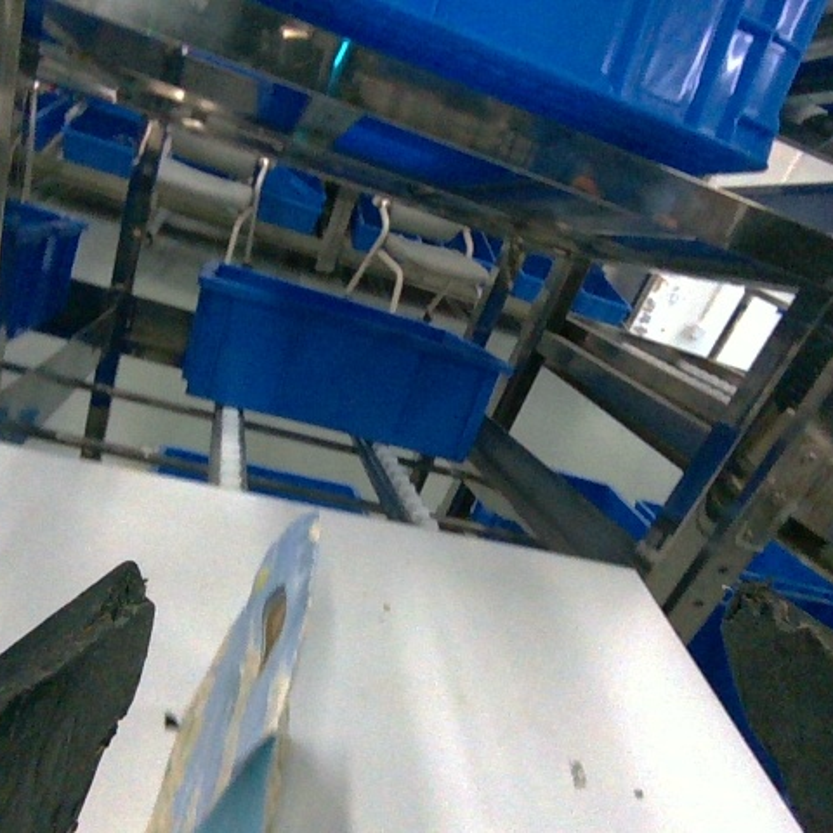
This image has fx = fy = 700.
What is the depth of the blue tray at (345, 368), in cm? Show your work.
Real size ≈ 44.7 cm
Opposite edges: (194, 324), (484, 409)
Size in pixels = √((484 − 194)² + (409 − 324)²) = 302 px
Depth = focal length × real size ÷ size in pixels = 700 × 44.7 ÷ 302 = 103.6 cm
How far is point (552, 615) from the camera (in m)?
0.59
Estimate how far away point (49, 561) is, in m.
0.46
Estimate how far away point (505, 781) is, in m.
0.42
